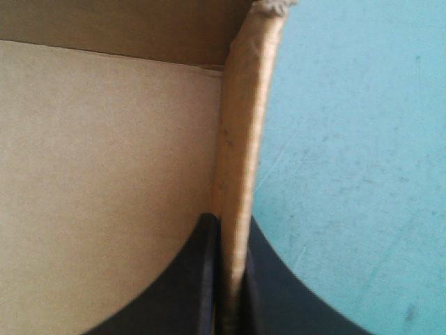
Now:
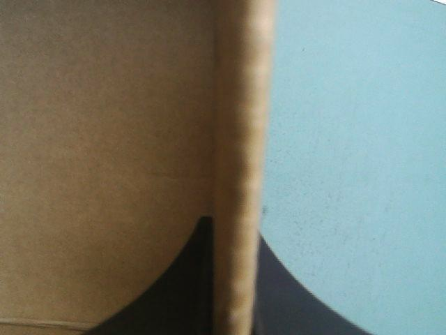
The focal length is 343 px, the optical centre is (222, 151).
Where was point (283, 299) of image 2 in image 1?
on the gripper
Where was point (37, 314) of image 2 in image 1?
out of view
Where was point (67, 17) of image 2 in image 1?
out of view
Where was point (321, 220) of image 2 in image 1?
out of view
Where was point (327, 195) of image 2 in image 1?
out of view
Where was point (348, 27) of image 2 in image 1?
out of view
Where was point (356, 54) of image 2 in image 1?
out of view
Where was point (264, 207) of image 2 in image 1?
[433, 301]
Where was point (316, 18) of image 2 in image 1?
out of view
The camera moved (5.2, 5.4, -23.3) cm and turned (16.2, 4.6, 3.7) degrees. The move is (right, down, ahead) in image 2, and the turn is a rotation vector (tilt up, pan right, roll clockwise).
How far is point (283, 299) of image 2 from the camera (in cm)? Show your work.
Same point in image 1: it moves with the camera, so can't triangulate
Estimated depth ≈ 7.2 cm
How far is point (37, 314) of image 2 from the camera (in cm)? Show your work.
Same point in image 1: out of view, so can't triangulate
Estimated depth ≈ 16.4 cm
